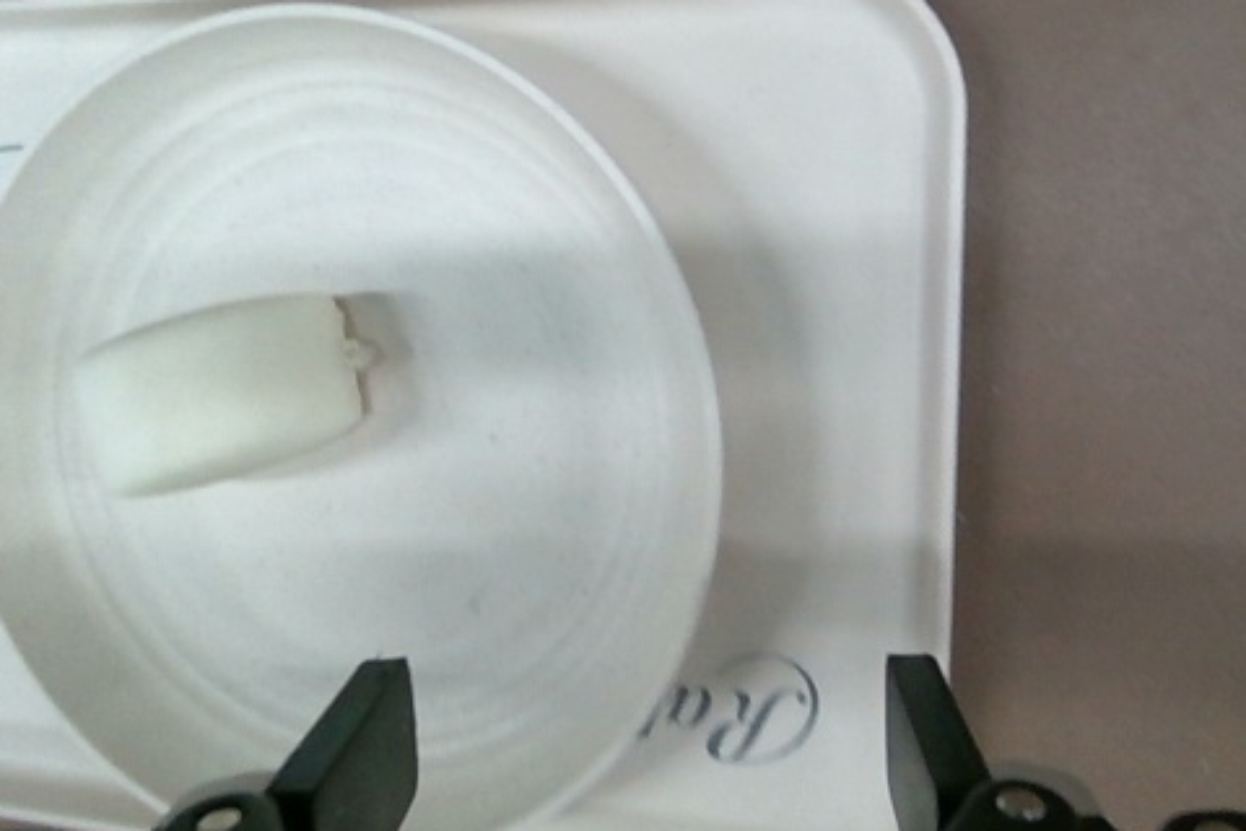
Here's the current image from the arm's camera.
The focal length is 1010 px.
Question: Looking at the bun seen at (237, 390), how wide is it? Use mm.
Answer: 37

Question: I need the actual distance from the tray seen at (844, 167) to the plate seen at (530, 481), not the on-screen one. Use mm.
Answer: 105

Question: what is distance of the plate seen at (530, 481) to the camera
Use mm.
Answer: 242

